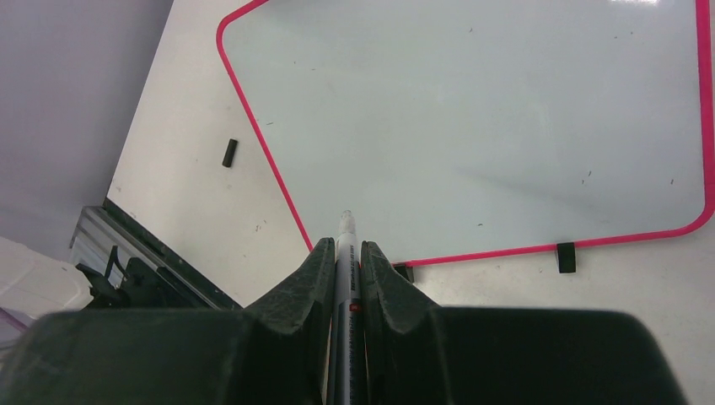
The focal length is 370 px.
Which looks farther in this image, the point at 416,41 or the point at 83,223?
the point at 83,223

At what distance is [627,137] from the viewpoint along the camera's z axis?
0.27m

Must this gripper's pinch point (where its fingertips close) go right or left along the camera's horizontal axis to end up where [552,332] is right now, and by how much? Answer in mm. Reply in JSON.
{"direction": "right", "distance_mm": 20}

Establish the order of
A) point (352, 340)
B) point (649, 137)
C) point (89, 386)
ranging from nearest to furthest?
point (89, 386)
point (352, 340)
point (649, 137)

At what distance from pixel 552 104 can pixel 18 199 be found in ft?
2.64

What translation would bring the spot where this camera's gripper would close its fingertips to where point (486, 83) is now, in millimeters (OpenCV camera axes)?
(103, -109, 129)

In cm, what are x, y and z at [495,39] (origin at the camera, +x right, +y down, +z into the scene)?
(10.2, -11.8, 26.3)

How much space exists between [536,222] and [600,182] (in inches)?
2.26

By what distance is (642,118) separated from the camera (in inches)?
10.11

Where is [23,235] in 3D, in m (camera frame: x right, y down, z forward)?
(-0.592, 0.060, 0.645)

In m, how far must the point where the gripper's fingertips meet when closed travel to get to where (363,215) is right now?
0.22

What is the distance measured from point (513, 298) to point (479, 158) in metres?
0.15

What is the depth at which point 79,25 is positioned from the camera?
59.4cm

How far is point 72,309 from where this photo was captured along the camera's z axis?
0.43 metres

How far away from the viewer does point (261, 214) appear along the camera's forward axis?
19.93 inches

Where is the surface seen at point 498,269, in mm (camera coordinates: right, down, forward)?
(142, 67, 360)

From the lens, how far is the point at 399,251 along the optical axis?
0.38 m

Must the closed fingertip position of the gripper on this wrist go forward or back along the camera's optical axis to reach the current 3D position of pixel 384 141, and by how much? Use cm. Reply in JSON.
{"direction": "forward", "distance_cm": 17.6}

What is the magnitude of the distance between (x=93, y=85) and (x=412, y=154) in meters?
0.63

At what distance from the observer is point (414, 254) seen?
0.37 meters

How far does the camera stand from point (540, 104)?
27.3cm

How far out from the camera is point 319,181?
14.47 inches

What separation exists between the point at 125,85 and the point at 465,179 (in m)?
0.68

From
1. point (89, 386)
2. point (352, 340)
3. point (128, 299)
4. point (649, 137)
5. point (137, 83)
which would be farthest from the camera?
point (137, 83)

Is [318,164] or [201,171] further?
[201,171]

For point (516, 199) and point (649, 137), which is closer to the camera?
point (649, 137)

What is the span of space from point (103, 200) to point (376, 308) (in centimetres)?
83.4
